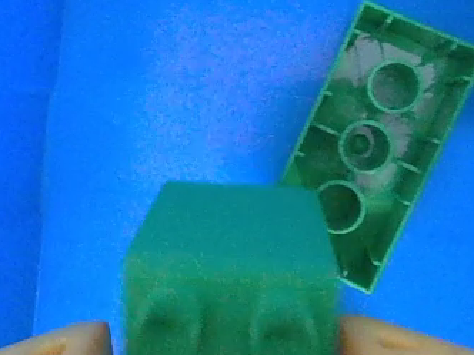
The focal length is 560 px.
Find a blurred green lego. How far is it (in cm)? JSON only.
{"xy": [232, 291], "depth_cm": 7.6}
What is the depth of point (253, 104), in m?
0.159
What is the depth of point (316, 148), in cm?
14.6
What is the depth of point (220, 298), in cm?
7.7
